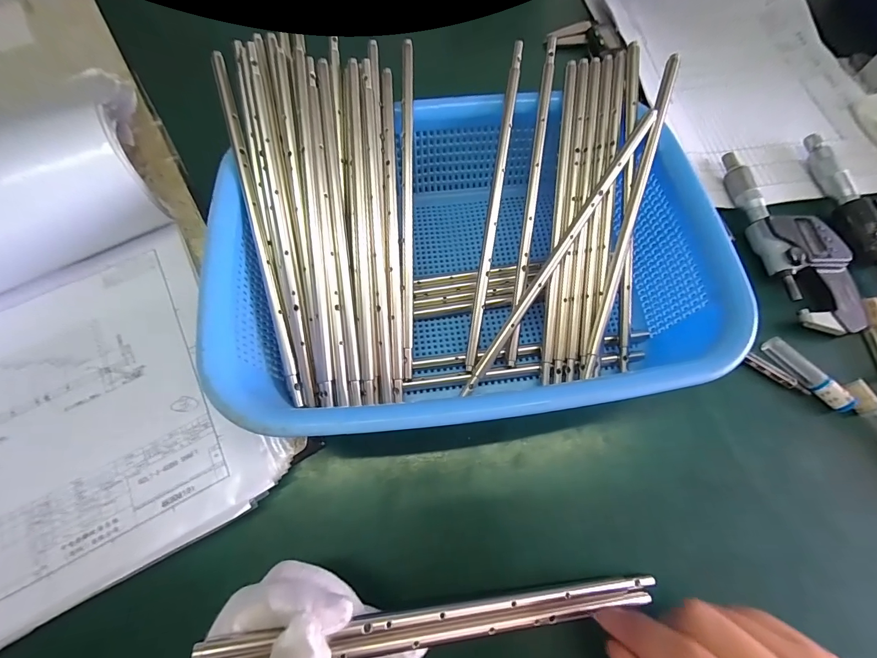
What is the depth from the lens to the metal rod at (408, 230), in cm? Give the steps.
Opposite edges: (408, 38), (406, 381)
Physical span across the view ≈ 22.3 cm
Span in pixels = √((408 - 406)² + (381 - 38)²) = 343 px
Focal length ≈ 380 px
Distance from the camera = focal length × physical span / span in pixels = 380 × 22.3 / 343 = 24.7 cm
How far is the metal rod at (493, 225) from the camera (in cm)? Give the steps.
Opposite edges: (519, 39), (469, 371)
Physical span across the view ≈ 22.1 cm
Span in pixels = √((519 - 469)² + (371 - 39)²) = 336 px
Distance from the camera = focal length × physical span / span in pixels = 380 × 22.1 / 336 = 25.0 cm
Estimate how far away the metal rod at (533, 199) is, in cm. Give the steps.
Opposite edges: (552, 32), (509, 367)
Physical span across the view ≈ 22.2 cm
Span in pixels = √((552 - 509)² + (367 - 32)²) = 338 px
Distance from the camera = focal length × physical span / span in pixels = 380 × 22.2 / 338 = 25.0 cm
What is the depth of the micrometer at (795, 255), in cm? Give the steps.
Opposite edges: (733, 152), (856, 333)
Physical span across the view ≈ 16.5 cm
Span in pixels = √((856 - 733)² + (333 - 152)²) = 219 px
Distance from the camera = focal length × physical span / span in pixels = 380 × 16.5 / 219 = 28.6 cm
